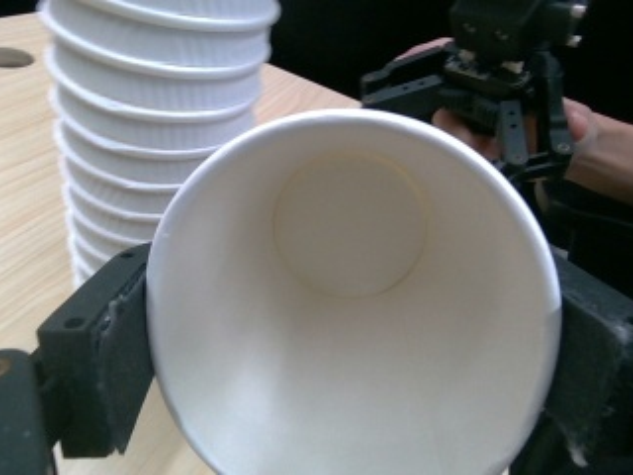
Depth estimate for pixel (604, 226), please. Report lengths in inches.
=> I'd say 14.8 inches.
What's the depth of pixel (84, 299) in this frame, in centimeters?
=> 7.0 centimeters from the camera.
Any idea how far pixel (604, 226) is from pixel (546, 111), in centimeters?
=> The distance is about 19.6 centimeters.
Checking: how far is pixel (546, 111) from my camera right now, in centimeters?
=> The depth is 23.2 centimeters.
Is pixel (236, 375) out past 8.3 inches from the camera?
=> No.
